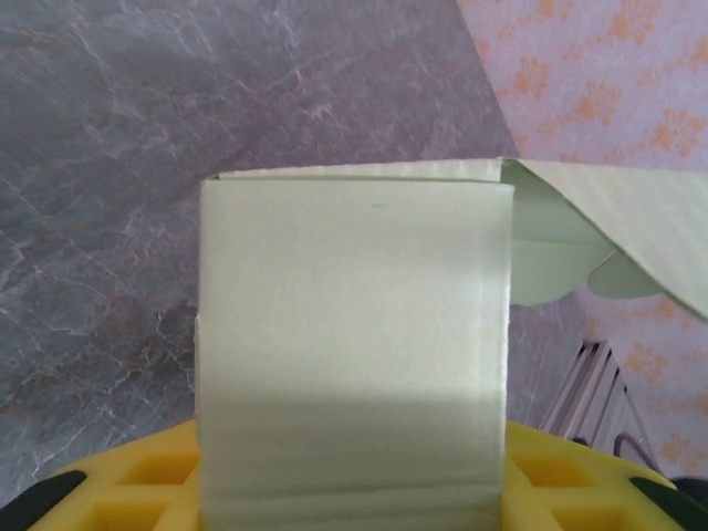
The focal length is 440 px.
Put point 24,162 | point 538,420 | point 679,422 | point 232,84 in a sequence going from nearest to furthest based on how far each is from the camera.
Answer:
point 24,162 < point 232,84 < point 538,420 < point 679,422

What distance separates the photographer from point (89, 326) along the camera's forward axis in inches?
6.92

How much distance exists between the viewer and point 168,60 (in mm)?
235

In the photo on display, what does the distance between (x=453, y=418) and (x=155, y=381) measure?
166 mm

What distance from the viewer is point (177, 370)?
0.643 feet

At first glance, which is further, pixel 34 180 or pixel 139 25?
pixel 139 25

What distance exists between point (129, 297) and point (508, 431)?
0.554 ft

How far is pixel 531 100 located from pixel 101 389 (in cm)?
59.4

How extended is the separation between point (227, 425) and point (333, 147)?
0.278 m

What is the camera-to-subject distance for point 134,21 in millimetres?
226

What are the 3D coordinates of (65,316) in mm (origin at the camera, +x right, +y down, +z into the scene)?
(-112, 20, 171)

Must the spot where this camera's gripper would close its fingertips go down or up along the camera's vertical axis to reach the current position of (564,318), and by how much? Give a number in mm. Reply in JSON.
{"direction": "down", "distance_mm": 29}

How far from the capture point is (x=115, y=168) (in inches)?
7.87

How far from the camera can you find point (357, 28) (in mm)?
378

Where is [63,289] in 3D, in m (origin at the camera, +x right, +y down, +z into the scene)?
(-0.114, 0.009, 0.173)

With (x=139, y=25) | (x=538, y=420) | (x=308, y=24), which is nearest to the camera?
(x=139, y=25)

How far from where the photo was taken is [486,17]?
58.6cm

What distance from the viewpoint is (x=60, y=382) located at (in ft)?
0.539

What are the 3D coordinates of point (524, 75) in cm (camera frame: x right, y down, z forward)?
(23.4, -25.3, 57.3)

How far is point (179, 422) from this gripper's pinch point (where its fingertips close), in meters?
0.128

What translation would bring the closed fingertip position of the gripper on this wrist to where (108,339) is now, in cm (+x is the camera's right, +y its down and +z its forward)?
(-10.1, -0.5, 8.6)

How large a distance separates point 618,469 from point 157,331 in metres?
0.181

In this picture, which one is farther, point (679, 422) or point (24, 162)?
point (679, 422)

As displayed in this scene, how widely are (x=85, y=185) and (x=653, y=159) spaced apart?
58.2 cm

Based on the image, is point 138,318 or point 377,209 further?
point 138,318

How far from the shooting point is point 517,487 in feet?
0.197

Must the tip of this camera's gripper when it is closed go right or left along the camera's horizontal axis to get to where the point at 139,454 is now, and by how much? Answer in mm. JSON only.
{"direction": "left", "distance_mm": 35}
